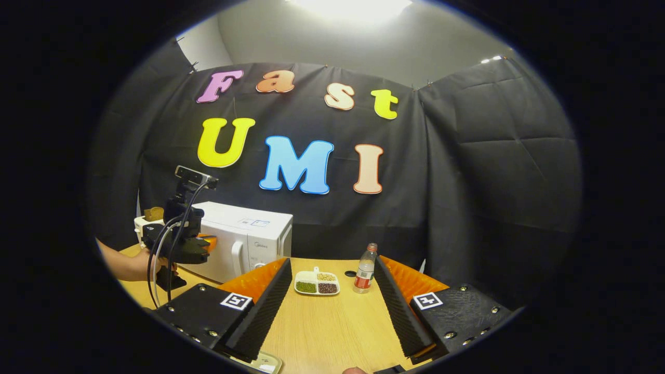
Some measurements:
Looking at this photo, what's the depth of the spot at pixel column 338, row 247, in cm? About 82.1cm.
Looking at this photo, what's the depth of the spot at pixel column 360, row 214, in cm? About 84.5cm.
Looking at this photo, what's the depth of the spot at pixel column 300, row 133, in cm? About 80.7cm.
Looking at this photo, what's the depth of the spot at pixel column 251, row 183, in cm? About 74.8cm.
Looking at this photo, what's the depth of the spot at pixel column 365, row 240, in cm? About 84.0cm.
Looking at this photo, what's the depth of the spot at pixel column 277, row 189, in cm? About 77.7cm.
